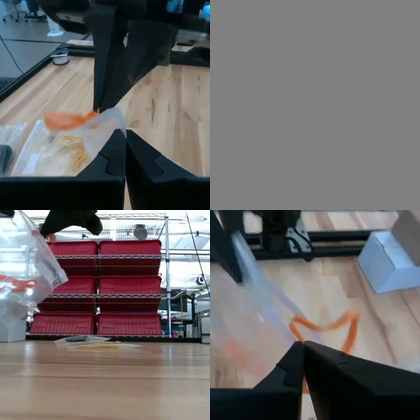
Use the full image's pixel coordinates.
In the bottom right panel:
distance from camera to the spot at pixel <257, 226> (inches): 19
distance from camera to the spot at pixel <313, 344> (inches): 4
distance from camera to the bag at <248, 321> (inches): 13
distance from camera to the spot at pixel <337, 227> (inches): 21
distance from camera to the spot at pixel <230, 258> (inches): 4
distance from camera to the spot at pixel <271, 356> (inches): 12
